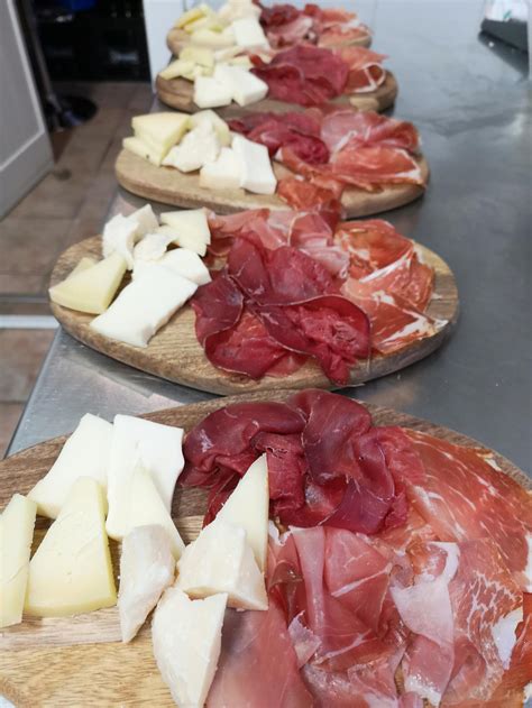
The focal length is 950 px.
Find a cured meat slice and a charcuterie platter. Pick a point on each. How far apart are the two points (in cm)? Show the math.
Cured meat slice: at (366, 130), depth ≈ 95.6 cm
Charcuterie platter: at (202, 374), depth ≈ 72.1 cm
Offset in the image plane ≈ 28.2 cm
Depth offset = 95.6 − 72.1 = 23.5 cm
Straight-line distance = √(offset in the image plane² + depth offset²) = √(28.2² + 23.5²) = 36.7 cm
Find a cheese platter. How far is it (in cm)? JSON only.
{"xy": [214, 300], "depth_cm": 75.7}
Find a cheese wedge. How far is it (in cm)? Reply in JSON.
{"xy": [73, 558], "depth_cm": 59.9}
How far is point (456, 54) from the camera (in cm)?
128.2
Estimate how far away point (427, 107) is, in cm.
113.2
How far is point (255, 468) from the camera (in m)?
0.63
